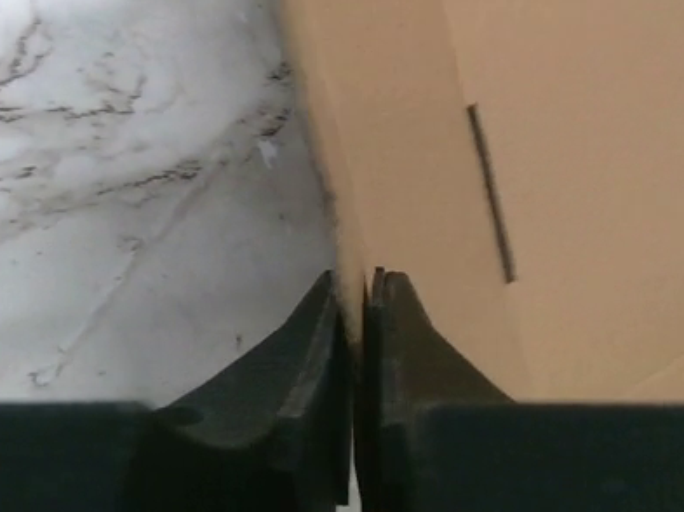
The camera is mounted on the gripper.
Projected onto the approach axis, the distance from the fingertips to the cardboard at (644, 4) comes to 14.6 centimeters.
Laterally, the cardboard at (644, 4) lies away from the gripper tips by 10.3 centimeters right.
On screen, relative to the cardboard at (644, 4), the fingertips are lower.
